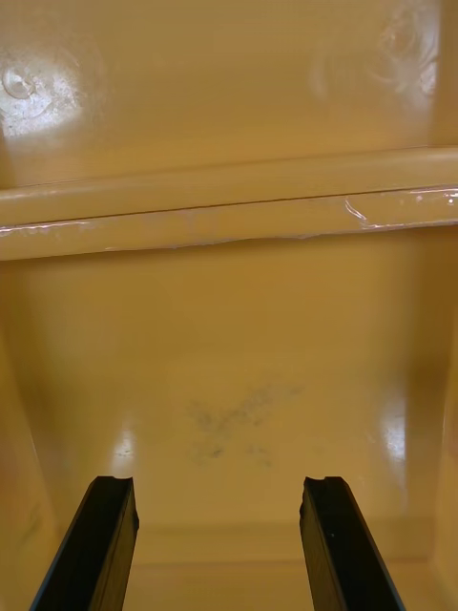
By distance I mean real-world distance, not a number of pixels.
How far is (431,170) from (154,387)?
0.205m

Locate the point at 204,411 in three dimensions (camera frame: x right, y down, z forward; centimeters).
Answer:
(-1.1, 7.5, 26.6)

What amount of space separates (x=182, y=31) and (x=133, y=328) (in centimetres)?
17.4

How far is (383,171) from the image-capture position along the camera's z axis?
0.155 metres

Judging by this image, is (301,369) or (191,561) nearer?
(301,369)

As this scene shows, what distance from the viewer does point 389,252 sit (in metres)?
0.229

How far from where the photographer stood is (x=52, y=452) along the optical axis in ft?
0.926

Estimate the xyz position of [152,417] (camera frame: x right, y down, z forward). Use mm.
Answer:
(-49, 81, 269)

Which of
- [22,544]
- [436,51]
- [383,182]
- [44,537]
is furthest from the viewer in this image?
[44,537]

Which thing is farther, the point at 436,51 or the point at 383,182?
the point at 436,51

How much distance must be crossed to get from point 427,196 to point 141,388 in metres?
0.205

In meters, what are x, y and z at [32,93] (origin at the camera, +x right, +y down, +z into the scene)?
(-0.106, -0.120, 0.211)

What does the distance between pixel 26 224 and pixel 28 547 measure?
240mm

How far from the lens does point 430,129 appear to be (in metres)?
0.209

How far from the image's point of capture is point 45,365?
261 mm

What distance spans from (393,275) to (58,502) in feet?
0.985

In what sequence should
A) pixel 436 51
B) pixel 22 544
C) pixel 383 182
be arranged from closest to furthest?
pixel 383 182 < pixel 436 51 < pixel 22 544

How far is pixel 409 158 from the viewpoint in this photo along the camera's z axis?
0.154 m

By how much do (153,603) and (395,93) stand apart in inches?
15.31

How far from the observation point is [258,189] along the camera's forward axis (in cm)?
16.0

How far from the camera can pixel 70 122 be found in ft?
0.704

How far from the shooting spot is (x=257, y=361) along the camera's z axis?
253mm

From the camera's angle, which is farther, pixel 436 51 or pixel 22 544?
pixel 22 544
